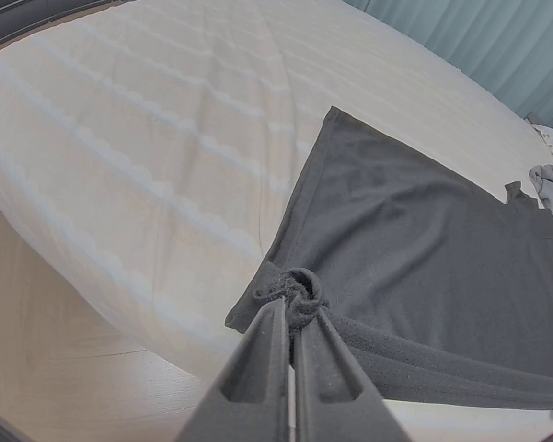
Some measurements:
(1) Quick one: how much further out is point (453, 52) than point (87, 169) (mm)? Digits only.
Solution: 825
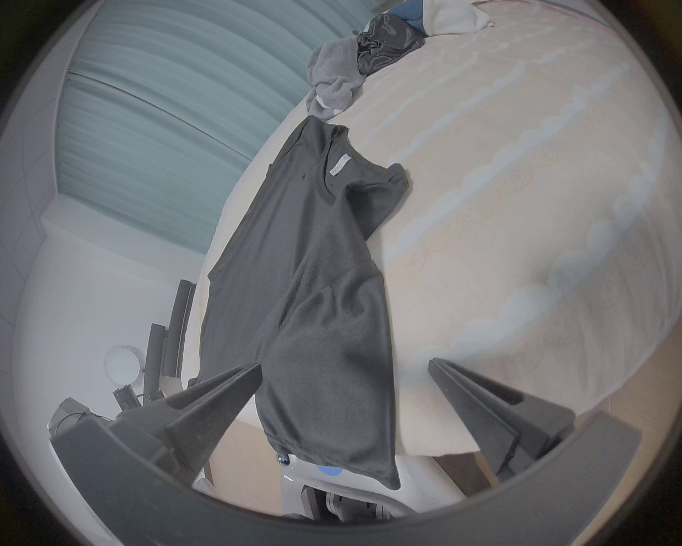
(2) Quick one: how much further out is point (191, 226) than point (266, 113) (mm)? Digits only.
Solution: 700
